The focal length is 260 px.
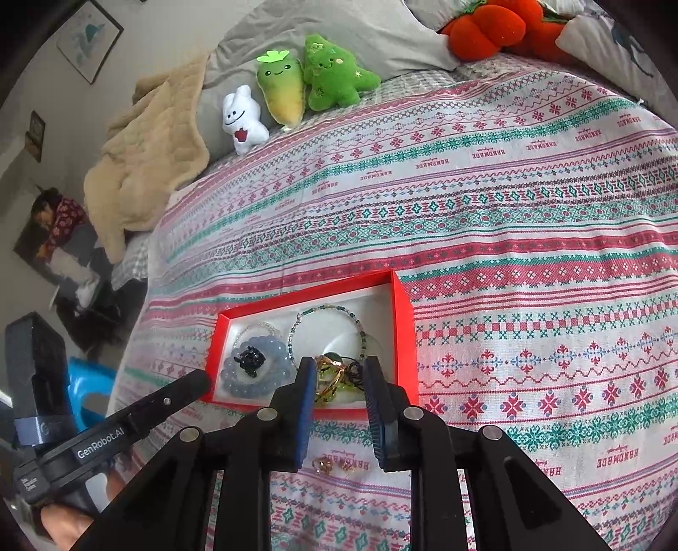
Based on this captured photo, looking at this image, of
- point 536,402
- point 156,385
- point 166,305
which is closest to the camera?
point 536,402

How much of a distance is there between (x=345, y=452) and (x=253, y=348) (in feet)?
0.369

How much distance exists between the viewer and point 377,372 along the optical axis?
10.5cm

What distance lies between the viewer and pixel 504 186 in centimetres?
20.7

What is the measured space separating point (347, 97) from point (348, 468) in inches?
23.76

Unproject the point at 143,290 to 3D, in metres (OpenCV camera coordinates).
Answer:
(-0.773, -0.032, 0.811)

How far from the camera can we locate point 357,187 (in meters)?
0.293

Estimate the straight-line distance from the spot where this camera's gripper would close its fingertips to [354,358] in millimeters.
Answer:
41

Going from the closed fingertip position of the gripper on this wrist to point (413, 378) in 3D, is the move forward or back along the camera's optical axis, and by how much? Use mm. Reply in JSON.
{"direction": "forward", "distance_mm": 34}

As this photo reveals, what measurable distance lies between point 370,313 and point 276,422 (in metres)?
0.116

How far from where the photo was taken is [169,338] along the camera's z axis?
1.098 ft

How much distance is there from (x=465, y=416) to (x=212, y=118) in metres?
0.839

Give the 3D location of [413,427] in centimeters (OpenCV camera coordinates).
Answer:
(2.3, 4.0, 7.2)

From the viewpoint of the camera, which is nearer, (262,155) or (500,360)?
(500,360)

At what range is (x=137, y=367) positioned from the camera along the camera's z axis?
0.369 metres

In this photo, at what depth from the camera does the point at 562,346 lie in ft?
0.422

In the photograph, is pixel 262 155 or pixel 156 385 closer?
pixel 156 385

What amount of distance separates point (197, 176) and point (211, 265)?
468mm

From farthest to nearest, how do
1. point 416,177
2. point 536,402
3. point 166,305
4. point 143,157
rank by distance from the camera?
point 143,157 > point 166,305 > point 416,177 > point 536,402

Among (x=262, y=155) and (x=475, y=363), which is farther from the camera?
(x=262, y=155)

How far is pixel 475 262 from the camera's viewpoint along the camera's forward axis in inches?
7.30

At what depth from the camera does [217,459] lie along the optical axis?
6.0cm

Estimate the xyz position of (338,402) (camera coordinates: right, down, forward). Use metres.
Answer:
(-0.001, 0.064, 0.152)

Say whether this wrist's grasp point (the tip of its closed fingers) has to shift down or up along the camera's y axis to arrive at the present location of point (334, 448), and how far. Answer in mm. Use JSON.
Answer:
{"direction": "down", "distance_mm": 77}

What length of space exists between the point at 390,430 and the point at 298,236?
24.8 centimetres

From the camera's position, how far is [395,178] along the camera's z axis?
10.84 inches

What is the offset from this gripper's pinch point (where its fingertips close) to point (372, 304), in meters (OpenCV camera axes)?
(0.021, -0.032, 0.050)
